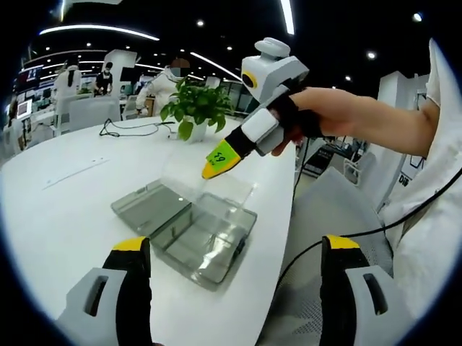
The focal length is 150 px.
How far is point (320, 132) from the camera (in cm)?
16.4
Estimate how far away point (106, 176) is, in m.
0.305
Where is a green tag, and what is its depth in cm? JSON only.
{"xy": [224, 155], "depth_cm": 14.9}
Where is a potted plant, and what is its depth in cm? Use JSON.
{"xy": [198, 107], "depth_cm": 61.2}
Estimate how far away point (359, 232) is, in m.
0.158
